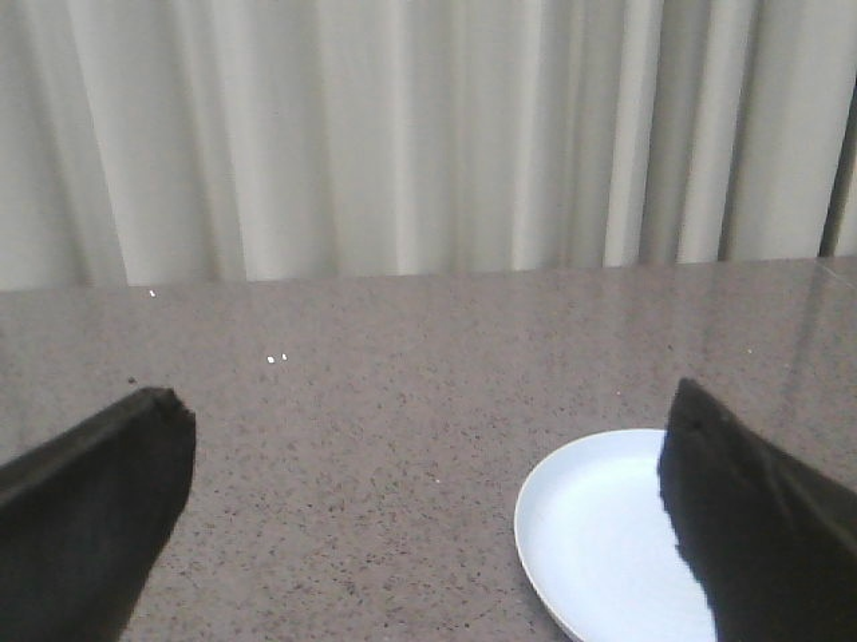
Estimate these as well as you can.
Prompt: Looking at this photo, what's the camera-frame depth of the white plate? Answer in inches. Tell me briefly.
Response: Around 15.1 in.

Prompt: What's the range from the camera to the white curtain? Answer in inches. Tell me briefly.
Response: Approximately 27.1 in.

